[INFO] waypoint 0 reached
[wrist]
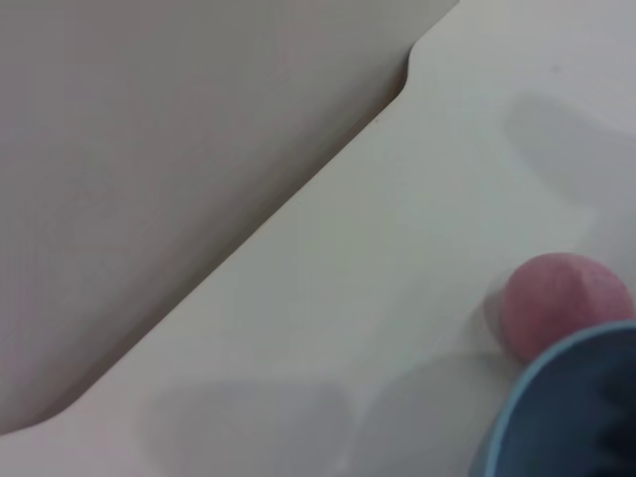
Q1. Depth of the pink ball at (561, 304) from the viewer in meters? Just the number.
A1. 0.287

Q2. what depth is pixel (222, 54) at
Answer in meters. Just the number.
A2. 0.314

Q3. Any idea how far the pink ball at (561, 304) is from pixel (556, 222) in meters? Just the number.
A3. 0.092

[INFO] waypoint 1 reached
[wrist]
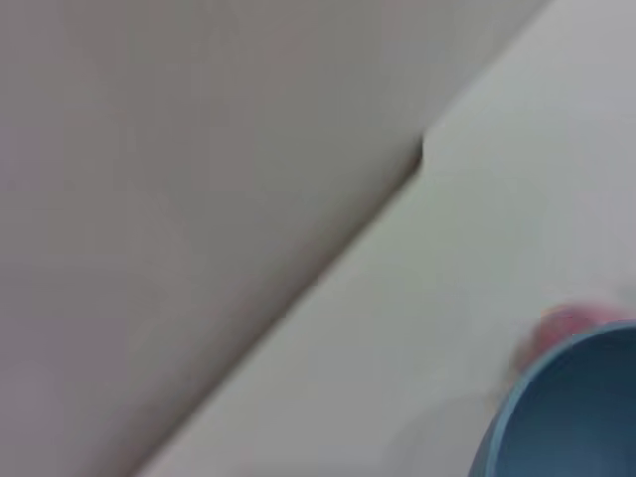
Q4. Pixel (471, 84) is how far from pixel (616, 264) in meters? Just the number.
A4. 0.220

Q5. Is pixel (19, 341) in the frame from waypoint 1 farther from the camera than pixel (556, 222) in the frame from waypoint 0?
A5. no

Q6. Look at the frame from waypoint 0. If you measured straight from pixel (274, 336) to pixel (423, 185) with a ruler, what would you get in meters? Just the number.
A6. 0.138

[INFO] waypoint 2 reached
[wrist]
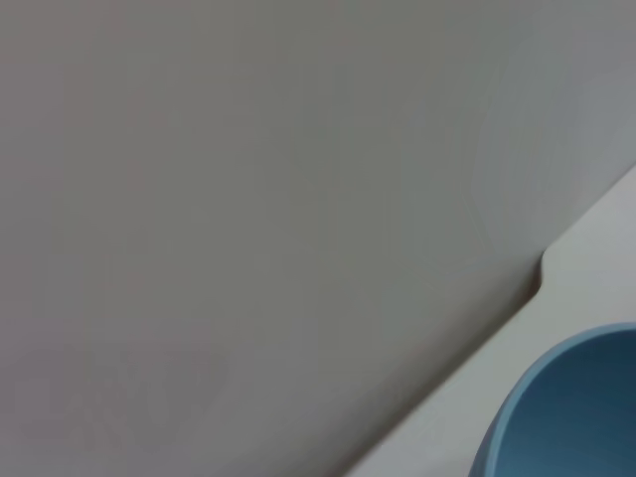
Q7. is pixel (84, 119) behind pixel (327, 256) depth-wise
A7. no

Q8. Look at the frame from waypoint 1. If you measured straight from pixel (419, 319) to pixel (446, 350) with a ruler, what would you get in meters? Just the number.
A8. 0.028

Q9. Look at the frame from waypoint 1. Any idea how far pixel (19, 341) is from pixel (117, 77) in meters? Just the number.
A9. 0.132

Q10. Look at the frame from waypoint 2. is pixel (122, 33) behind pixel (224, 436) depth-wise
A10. no

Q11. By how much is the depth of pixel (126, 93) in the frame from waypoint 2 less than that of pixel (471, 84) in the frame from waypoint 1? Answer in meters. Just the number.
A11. 0.313

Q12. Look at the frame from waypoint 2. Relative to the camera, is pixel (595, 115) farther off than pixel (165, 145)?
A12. yes

